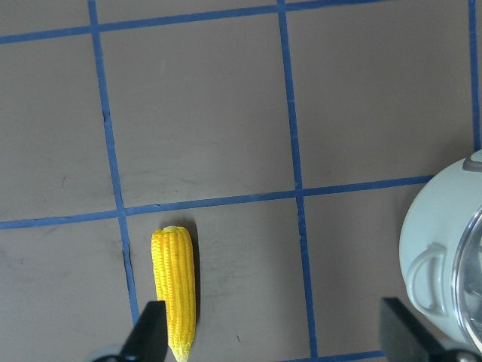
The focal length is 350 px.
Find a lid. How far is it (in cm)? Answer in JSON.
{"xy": [462, 303], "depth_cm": 33.7}
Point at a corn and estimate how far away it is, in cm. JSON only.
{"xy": [171, 245], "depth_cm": 42.2}
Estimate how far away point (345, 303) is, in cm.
47.6
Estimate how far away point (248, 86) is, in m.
0.447
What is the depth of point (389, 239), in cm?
46.7
